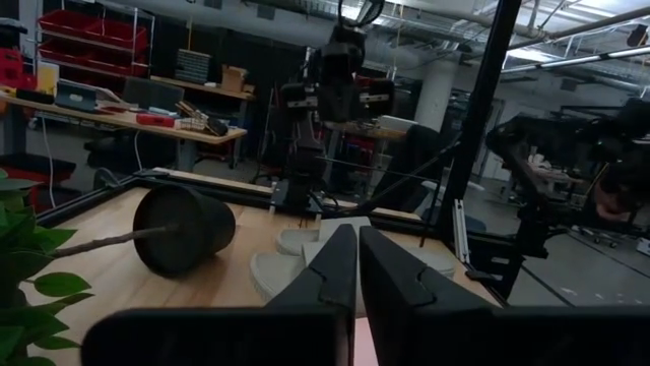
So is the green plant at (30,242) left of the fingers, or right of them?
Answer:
left
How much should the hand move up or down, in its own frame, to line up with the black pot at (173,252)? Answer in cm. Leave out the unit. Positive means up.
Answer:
-18.0
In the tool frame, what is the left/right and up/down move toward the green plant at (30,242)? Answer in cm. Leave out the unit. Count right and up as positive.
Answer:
(-20.0, -4.9)
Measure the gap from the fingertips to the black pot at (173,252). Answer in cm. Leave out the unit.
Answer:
40.6
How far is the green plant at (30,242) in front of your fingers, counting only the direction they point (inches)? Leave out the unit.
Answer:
3.4
